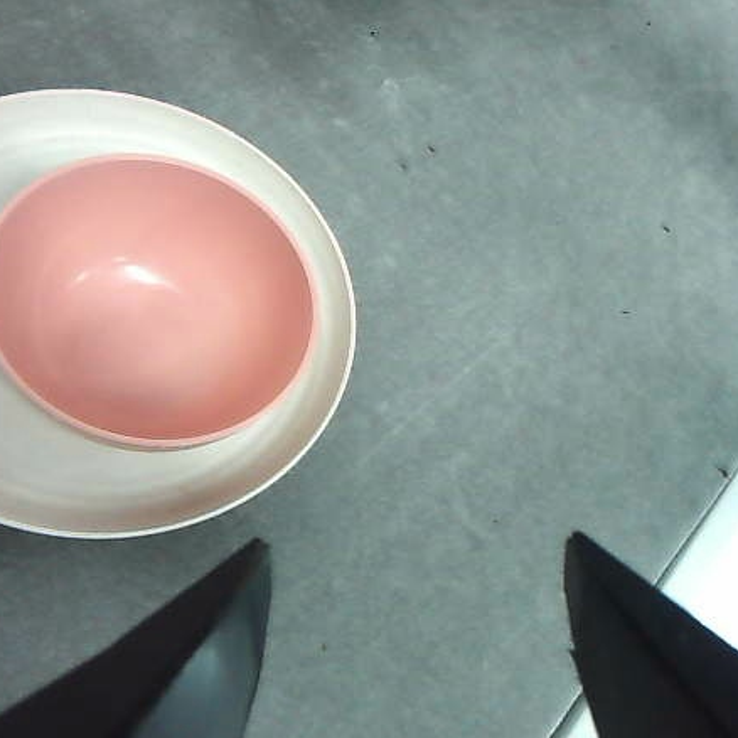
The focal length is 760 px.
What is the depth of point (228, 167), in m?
0.333
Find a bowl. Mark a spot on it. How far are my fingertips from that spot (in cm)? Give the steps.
Where the fingertips would meet: pixel (426, 558), depth ≈ 12.3 cm
Bowl: pixel (144, 290), depth ≈ 33.5 cm
Ahead = object depth - fingertip depth = 33.5 - 12.3 = 21.2 cm
Right of the fingertips ≈ -12.2 cm
Down from the fingertips ≈ -6.7 cm
Distance = sqrt(ahead^2 + right^2 + down^2) = sqrt(21.2^2 + (-12.2)^2 + (-6.7)^2) = 25.4 cm
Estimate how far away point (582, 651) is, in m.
0.111
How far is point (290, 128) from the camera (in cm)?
40.9
